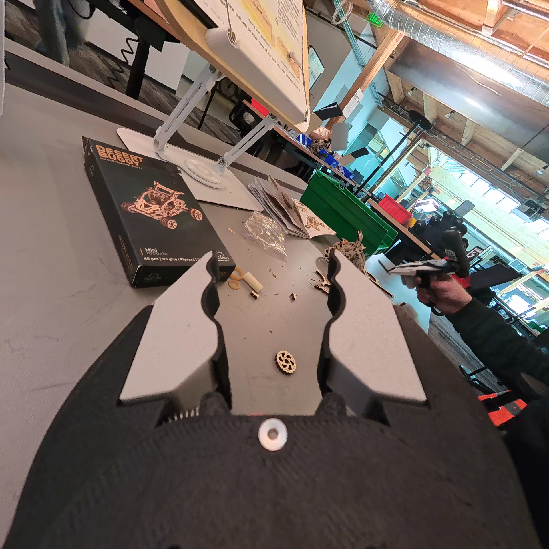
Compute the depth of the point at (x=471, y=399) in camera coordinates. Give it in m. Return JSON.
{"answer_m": 0.059}
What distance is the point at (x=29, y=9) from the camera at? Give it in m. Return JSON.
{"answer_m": 2.655}
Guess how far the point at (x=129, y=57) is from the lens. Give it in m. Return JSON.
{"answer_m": 3.379}
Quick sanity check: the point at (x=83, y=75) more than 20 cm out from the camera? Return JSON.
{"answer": true}
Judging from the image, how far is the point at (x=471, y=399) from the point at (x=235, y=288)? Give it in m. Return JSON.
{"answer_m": 0.208}
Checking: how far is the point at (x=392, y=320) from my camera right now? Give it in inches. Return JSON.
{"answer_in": 3.2}
